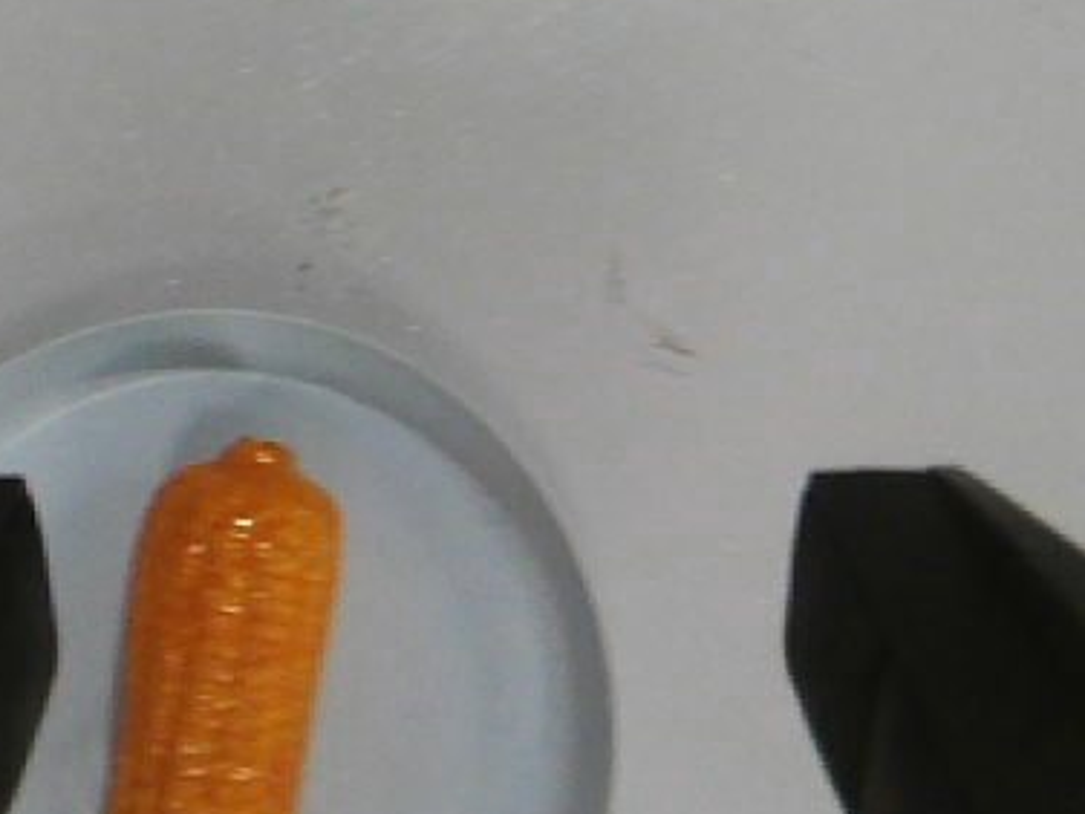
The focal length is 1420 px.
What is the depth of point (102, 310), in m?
0.335
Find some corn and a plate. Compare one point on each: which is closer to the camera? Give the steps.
Corn: pixel (243, 538), depth ≈ 28.6 cm
Plate: pixel (463, 740), depth ≈ 31.7 cm
Comparison: 28.6 < 31.7
Closer: corn
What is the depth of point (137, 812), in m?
0.278
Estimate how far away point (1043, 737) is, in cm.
8.1
